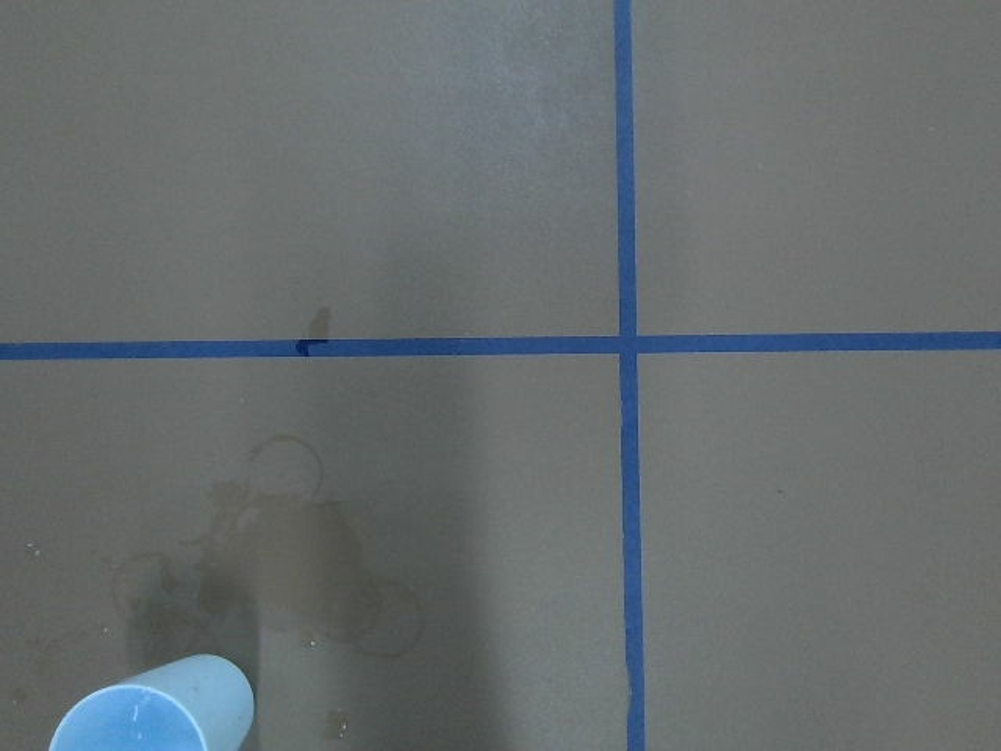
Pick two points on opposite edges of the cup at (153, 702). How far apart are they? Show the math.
Real size ≈ 8.8 cm
Endpoints: (80, 702), (252, 702)
Size in pixels = 252 - 80 = 172 px
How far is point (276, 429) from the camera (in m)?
0.417
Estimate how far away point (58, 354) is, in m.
0.427
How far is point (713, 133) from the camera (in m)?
0.418
